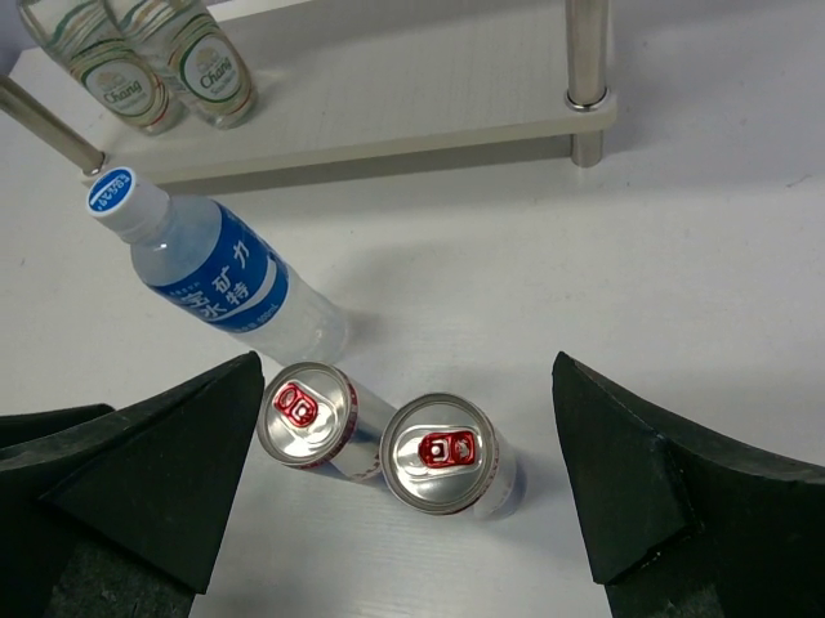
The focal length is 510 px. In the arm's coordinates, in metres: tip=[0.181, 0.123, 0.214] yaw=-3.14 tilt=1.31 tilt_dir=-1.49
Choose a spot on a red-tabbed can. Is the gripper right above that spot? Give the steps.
Red-tabbed can: at (447, 464)
Where the gripper would land: (469, 423)
Error right in the picture ≈ -0.009 m
Error up in the picture ≈ -0.017 m
Picture right, in the arm's axes = (cos(yaw), sin(yaw)) = (cos(-3.14), sin(-3.14)) = (-1.000, -0.002)
Picture up, in the arm's axes = (-sin(yaw), cos(yaw)) = (0.002, -1.000)
Move = error right × picture right + error up × picture up = -0.009 × (-1.000, -0.002) + (-0.017) × (0.002, -1.000) = (0.009, 0.017) m
Target = tip + move = (0.181, 0.123) + (0.009, 0.017) = (0.190, 0.140) m
Distance to move = √(0.009² + 0.017²) = 0.019 m
Lined up (within 0.02 m)? 0.019 < 0.02, so yes
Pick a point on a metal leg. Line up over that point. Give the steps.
Metal leg: at (585, 45)
Where the gripper would land: (469, 423)
Error right in the picture ≈ 0.078 m
Error up in the picture ≈ 0.233 m
Picture right, in the arm's axes = (cos(yaw), sin(yaw)) = (cos(-3.14), sin(-3.14)) = (-1.000, -0.002)
Picture up, in the arm's axes = (-sin(yaw), cos(yaw)) = (0.002, -1.000)
Move = error right × picture right + error up × picture up = 0.078 × (-1.000, -0.002) + 0.233 × (0.002, -1.000) = (-0.078, -0.233) m
Target = tip + move = (0.181, 0.123) + (-0.078, -0.233) = (0.103, -0.110) m
Distance to move = √((-0.078)² + (-0.233)²) = 0.246 m
Lined up before the move (within 0.02 m)? 0.246 ≥ 0.02, so no
